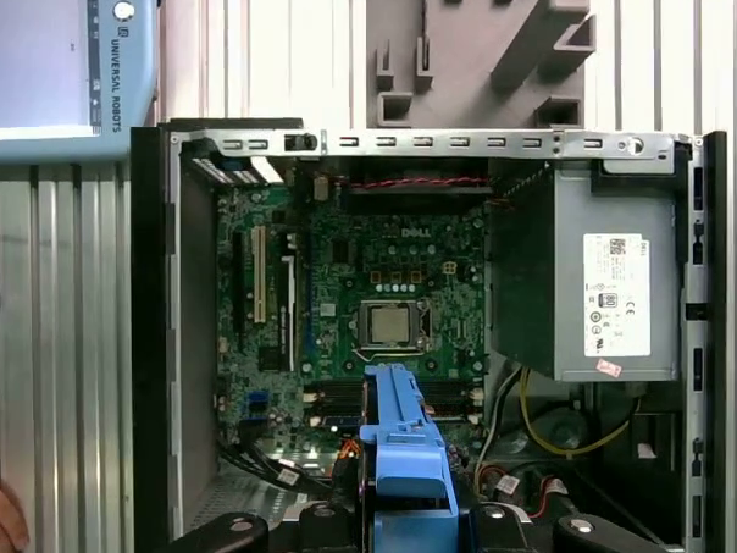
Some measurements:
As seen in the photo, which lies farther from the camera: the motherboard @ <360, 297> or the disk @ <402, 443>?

the motherboard

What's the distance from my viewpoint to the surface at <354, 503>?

0.118 m

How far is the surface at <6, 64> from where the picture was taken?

0.426 m

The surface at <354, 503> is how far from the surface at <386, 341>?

0.319 m

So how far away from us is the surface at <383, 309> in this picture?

0.436 m

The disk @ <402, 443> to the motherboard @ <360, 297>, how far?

0.303 m

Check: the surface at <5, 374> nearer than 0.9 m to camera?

yep

